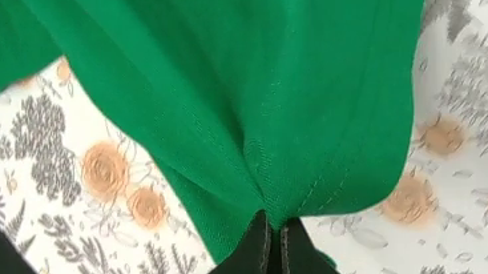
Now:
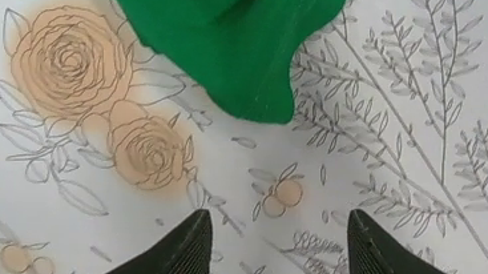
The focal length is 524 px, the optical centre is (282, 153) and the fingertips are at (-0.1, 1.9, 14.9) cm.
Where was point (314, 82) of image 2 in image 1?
out of view
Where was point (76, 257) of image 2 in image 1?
out of view
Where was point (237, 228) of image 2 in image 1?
[477, 233]
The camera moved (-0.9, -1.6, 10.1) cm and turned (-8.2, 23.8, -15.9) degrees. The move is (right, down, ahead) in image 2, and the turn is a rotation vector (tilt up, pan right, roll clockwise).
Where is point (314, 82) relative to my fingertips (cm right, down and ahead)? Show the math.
In image 1: out of view, so can't triangulate
Depth by eye ≈ 18.3 cm
Right of the camera = (x − centre x) × depth / focal length = (314 − 282) × 18.3 / 524 = 1.1 cm
Down from the camera = (y − centre y) × depth / focal length = (82 − 153) × 18.3 / 524 = -2.5 cm
Offset = (right, down, depth) − fingertips = (1.1, -2.5, 18.3) − (-0.1, 1.9, 14.9) = (1.2, -4.4, 3.4) cm
Between the fingers? no
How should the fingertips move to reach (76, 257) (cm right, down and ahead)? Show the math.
In image 1: out of view, so can't triangulate
Depth by eye ≈ 19.6 cm
Right of the camera = (x − centre x) × depth / focal length = (76 − 282) × 19.6 / 524 = -7.7 cm
Down from the camera = (y − centre y) × depth / focal length = (257 − 153) × 19.6 / 524 = 3.9 cm
Offset = (right, down, depth) − fingertips = (-7.7, 3.9, 19.6) − (-0.1, 1.9, 14.9) = (-7.6, 2.0, 4.7) cm
Between the fingers? no
